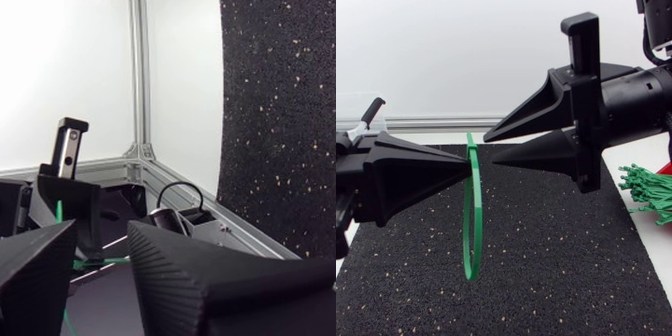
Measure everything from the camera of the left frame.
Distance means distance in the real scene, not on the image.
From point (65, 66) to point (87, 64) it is 63mm.
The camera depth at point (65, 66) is 691mm.
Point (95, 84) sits 747mm from the camera.
